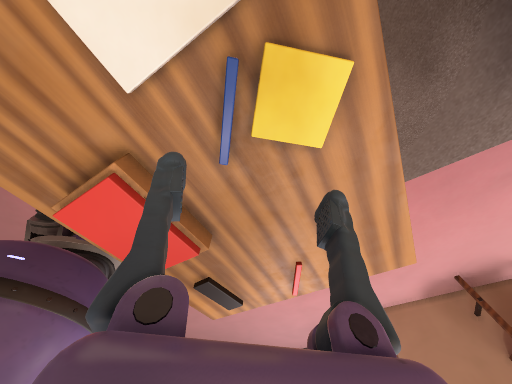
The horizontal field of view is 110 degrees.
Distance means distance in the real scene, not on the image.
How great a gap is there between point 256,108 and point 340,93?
100 millimetres

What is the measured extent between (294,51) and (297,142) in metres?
0.099

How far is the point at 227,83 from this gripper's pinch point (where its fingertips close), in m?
0.147

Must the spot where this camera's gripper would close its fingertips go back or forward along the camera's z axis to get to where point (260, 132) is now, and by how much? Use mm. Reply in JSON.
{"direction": "forward", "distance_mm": 103}

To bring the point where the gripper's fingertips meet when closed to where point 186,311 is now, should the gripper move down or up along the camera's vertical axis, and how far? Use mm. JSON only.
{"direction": "down", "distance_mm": 36}

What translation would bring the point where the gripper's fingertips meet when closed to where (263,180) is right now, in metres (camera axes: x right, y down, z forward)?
(0.012, -0.015, 0.156)

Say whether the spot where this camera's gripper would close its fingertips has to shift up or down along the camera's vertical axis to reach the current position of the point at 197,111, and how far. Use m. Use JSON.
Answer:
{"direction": "up", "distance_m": 0.102}

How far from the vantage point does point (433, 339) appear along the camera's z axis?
4.996 feet

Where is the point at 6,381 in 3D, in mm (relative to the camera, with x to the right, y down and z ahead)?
(-417, 317, 303)

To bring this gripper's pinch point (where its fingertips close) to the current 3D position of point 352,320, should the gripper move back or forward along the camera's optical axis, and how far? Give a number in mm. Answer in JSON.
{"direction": "back", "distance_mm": 77}

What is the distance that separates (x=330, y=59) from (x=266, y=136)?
10.6 cm

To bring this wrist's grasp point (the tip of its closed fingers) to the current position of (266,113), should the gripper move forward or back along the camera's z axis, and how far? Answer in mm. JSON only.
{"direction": "forward", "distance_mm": 90}

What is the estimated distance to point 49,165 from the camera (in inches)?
10.94

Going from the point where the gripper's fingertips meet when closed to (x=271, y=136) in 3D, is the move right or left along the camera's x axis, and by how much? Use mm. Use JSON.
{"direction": "right", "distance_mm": 20}

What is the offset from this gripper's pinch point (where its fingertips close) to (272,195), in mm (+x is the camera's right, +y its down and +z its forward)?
(28, 9, 172)

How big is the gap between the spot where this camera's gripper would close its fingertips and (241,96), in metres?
0.148

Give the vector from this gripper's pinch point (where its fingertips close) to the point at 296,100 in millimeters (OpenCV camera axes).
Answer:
(48, -107, 82)

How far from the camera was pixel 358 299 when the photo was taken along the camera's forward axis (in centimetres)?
6.9

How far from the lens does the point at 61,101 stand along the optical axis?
22.9 centimetres

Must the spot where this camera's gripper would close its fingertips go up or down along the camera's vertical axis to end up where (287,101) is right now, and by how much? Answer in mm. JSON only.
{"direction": "up", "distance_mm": 106}
